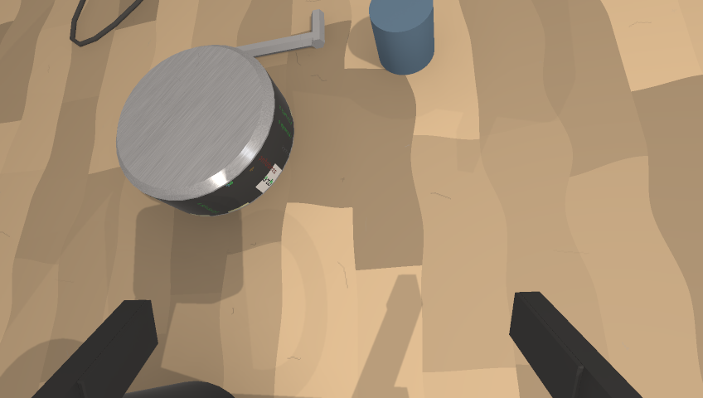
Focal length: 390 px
(1) Please estimate how far the can at x=205, y=131 lies from the cylinder at x=403, y=34. Use cm.
Solution: ~10.2 cm.
(2) Please estimate how far the spot at x=145, y=65 lies from the hex key at x=293, y=41. Use cm.
Solution: ~10.4 cm.
(3) Estimate the camera's range to the hex key at x=293, y=41. Use cm.
Solution: ~22.3 cm.
(4) Q: distance between the spot at x=548, y=293 and the spot at x=695, y=231 (cm)?
Solution: ~6.2 cm.
(5) Please report the distance between the lens and the spot at x=566, y=297. Use cm.
Solution: ~15.8 cm.
(6) Depth reading at the can at x=205, y=131 (cm)?
Solution: ~18.0 cm.
